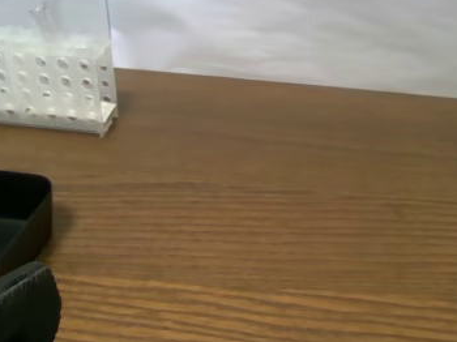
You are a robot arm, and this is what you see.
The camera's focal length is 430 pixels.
* **forward end effector travel left to the rack at <17, 76>:** 34 cm.
* **the rack at <17, 76> horizontal side vs hand:** Left.
